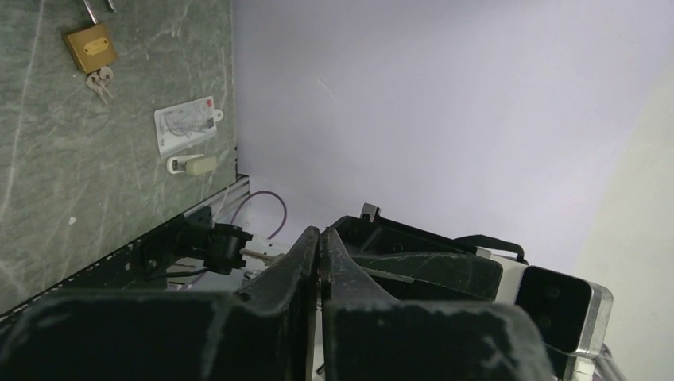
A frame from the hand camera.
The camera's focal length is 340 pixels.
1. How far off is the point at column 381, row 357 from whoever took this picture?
31 mm
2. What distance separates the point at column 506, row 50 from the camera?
696 mm
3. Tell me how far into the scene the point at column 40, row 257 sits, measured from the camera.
407 mm
